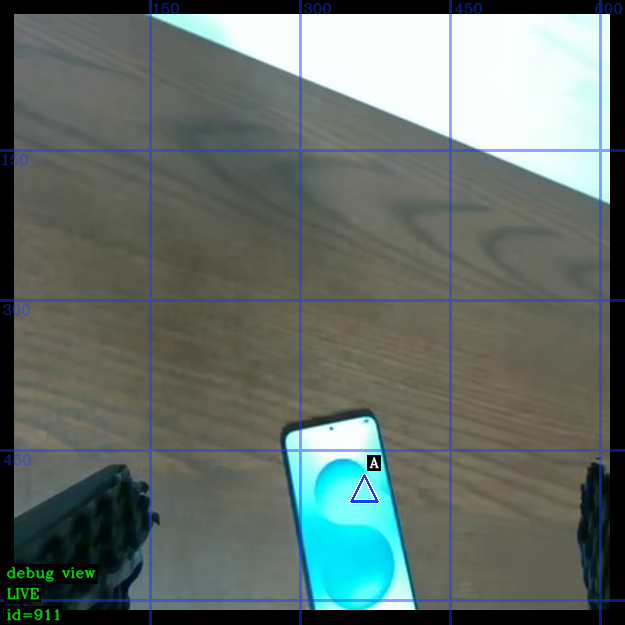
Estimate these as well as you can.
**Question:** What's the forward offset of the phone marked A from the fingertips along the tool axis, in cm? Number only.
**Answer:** 22.5

